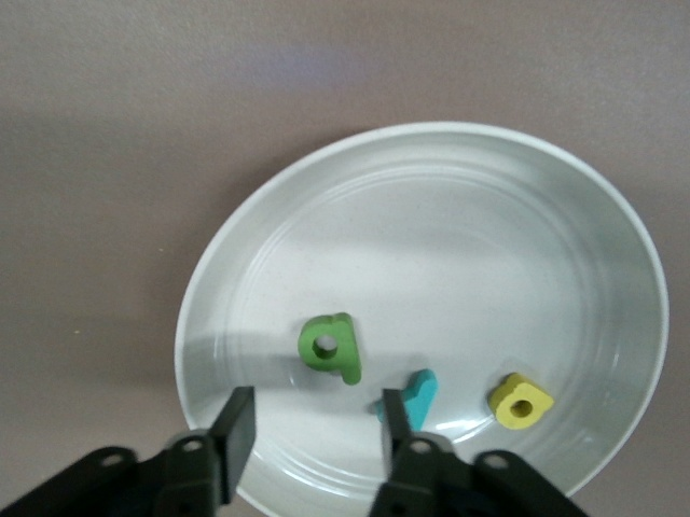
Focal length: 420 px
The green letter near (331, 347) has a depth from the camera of 7.3 inches.
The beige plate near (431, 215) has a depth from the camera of 6.7 inches.
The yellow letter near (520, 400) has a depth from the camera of 8.0 inches.
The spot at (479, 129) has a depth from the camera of 5.5 inches.
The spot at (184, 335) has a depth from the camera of 6.3 inches.
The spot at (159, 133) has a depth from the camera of 6.3 inches.
